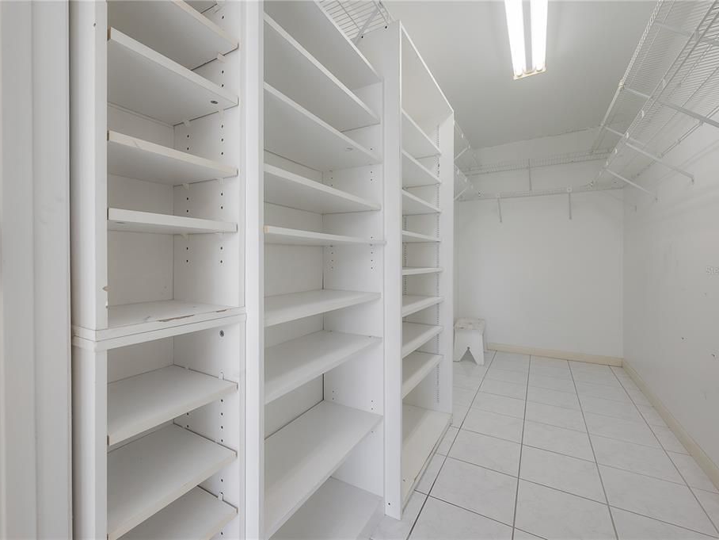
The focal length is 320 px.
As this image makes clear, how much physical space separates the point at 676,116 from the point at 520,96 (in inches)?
42.6

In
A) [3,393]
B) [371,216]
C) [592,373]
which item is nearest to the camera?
[3,393]

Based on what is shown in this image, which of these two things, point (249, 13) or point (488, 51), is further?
point (488, 51)

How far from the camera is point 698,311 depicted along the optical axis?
2.04 meters

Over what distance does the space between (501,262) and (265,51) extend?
396cm

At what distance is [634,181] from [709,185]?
5.37ft

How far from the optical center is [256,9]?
0.81 meters

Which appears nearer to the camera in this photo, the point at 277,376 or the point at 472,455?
the point at 277,376

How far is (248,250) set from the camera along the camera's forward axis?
2.74 feet

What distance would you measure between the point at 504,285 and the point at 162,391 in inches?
167

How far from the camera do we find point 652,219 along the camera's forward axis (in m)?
2.86

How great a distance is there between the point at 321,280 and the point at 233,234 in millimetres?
940

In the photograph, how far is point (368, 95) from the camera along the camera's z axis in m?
1.57

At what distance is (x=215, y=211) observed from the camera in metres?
0.87

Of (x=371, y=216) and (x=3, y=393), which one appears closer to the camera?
(x=3, y=393)

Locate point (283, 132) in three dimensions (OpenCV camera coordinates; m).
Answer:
(-0.29, -0.52, 1.21)

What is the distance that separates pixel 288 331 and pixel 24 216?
1.09 metres

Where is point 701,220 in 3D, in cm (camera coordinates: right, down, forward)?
(202, -29, 202)

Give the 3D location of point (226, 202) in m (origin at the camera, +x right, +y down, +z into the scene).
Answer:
(-0.36, -0.18, 0.85)

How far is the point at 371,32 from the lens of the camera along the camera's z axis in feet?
5.18

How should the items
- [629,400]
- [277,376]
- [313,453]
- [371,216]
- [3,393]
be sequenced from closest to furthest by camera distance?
1. [3,393]
2. [277,376]
3. [313,453]
4. [371,216]
5. [629,400]

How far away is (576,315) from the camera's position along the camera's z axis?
3939 millimetres

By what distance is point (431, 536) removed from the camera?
4.68ft
